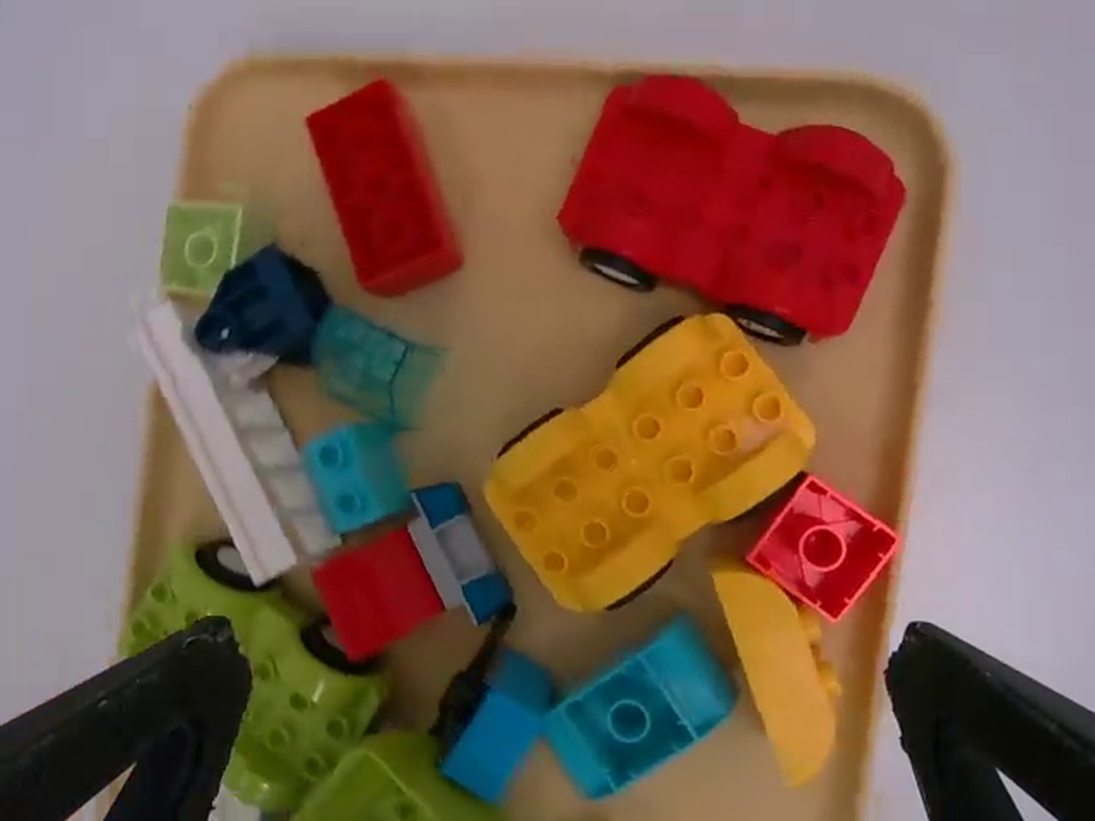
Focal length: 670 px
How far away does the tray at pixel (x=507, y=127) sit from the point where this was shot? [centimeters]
23.6 cm
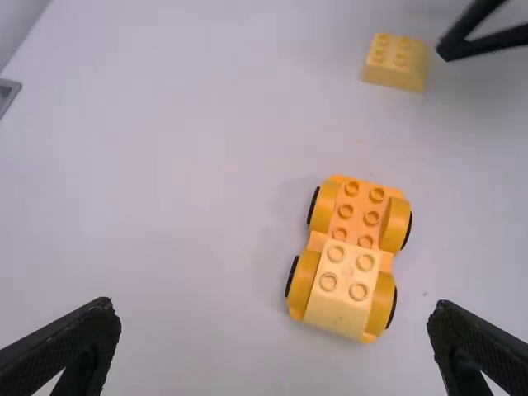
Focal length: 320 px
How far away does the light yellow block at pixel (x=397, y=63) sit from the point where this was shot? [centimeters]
24.1 cm
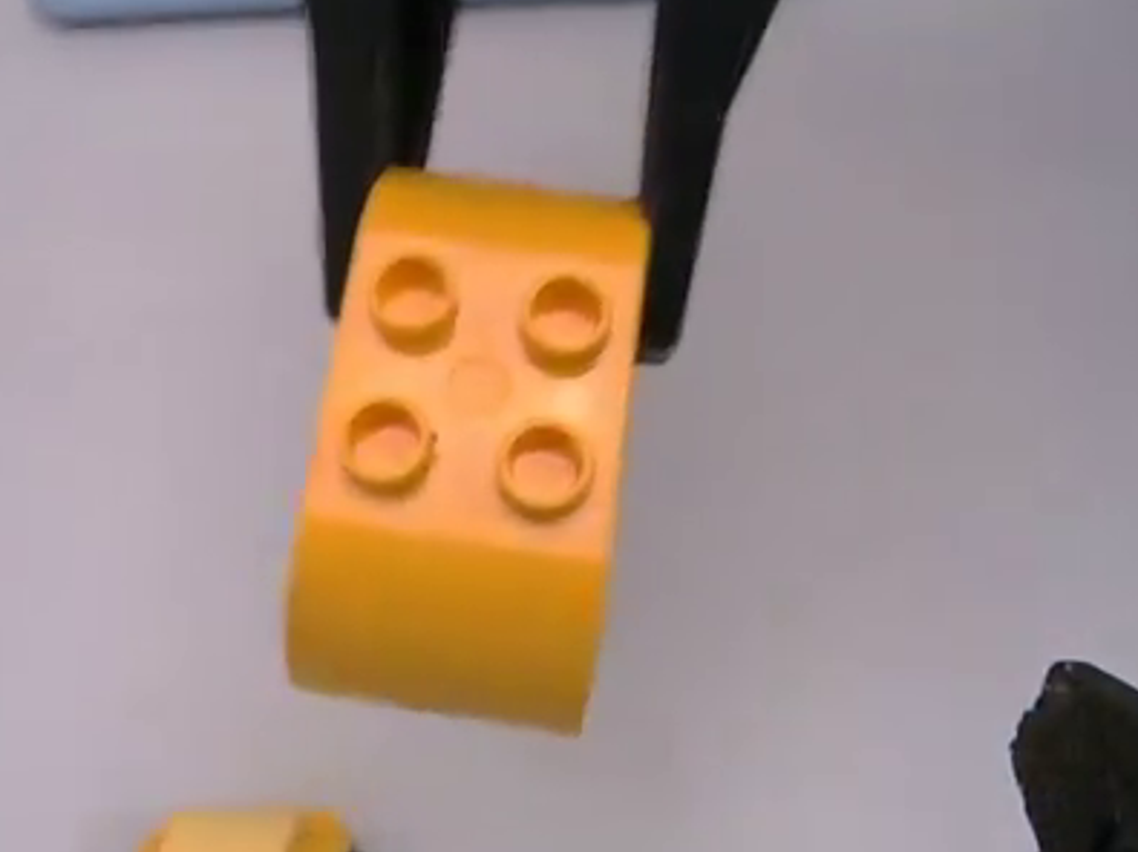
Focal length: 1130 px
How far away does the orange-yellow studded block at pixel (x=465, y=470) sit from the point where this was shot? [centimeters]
11.2 cm
